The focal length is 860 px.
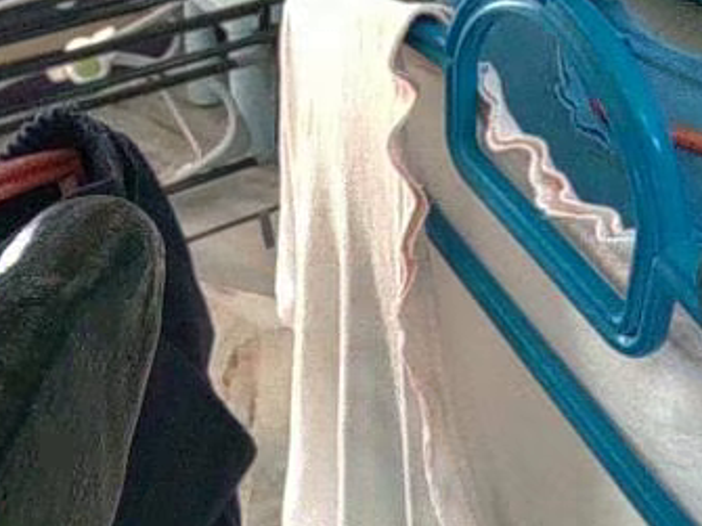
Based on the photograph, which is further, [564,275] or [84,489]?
[564,275]

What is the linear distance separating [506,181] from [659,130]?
65 mm

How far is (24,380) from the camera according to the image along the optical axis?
6.9cm

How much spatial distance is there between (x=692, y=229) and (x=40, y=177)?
0.574ft

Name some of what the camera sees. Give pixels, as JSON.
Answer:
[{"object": "blue hanger", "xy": [596, 53]}]

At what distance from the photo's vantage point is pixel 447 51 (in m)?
0.214

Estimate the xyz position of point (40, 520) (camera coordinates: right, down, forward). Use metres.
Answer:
(-0.025, 0.021, 0.070)

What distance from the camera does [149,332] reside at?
0.098 m

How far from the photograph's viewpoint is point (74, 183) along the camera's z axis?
0.817ft

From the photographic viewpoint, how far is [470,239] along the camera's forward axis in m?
0.235

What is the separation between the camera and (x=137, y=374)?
0.095 meters

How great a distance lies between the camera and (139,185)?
0.846 feet

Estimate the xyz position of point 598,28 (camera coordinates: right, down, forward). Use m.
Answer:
(0.047, -0.045, 0.156)

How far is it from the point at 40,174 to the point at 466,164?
0.120 metres

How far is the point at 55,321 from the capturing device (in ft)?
0.246

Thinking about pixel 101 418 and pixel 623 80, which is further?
pixel 623 80

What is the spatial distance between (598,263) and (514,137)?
0.135 feet
